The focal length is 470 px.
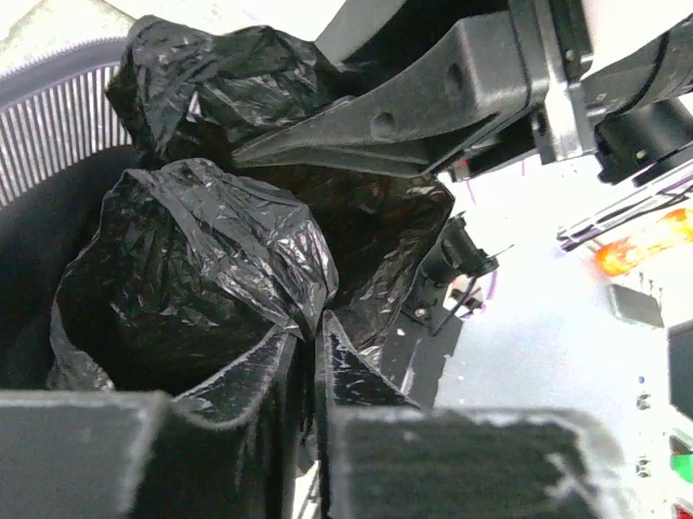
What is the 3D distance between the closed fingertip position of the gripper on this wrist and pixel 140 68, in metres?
0.107

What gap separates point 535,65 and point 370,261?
140 mm

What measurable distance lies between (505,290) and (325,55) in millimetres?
712

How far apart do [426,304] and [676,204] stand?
18.52 inches

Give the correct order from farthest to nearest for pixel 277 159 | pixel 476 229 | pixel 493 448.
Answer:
pixel 476 229
pixel 277 159
pixel 493 448

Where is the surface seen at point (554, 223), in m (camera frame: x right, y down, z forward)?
(0.410, -0.071, 0.935)

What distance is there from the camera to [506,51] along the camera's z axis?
10.8 cm

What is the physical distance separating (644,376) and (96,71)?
98.6 cm

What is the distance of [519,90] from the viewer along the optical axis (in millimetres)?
110

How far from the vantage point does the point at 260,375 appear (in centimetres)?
8.9

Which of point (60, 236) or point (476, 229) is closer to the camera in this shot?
point (60, 236)

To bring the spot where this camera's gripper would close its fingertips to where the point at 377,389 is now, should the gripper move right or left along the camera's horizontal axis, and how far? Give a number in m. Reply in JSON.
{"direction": "right", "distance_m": 0.017}

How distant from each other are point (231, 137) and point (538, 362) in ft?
2.365

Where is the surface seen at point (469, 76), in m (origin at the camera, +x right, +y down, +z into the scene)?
(0.029, -0.043, 0.110)

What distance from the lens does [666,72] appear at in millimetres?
141

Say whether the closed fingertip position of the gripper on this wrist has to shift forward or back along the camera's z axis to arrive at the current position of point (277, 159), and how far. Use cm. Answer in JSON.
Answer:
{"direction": "forward", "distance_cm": 3.1}

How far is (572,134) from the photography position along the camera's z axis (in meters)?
0.113

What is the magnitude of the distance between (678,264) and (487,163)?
1.097 meters

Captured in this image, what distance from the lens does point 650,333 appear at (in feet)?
3.101

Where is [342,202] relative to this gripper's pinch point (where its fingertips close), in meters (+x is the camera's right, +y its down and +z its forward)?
(0.010, -0.047, 0.084)

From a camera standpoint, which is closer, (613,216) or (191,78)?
(191,78)

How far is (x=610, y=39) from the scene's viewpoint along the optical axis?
0.106 m

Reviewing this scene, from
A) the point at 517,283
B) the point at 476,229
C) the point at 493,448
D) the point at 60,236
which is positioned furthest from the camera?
the point at 517,283

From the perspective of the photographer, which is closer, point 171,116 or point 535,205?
point 171,116

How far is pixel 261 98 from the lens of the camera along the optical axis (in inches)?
6.24

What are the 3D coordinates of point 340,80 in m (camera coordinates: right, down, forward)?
(-0.002, -0.058, 0.152)

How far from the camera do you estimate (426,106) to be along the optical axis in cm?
12.8
